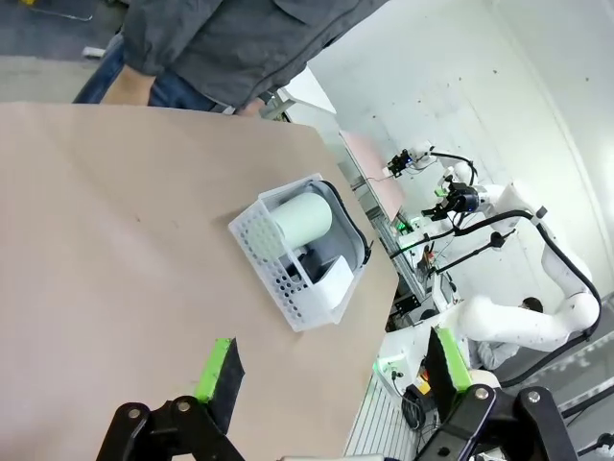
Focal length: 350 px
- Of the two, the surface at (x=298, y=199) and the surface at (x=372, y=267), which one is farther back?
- The surface at (x=372, y=267), by depth.
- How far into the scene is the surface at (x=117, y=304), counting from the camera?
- The camera is 292 mm from the surface at (x=117, y=304).
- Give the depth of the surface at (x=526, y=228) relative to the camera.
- Depth: 3207 mm.
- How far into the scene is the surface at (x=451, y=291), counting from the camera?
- Roughly 2728 mm.
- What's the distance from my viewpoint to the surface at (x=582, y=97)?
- Depth: 2058 mm.
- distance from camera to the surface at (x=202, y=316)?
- I'd estimate 380 mm.
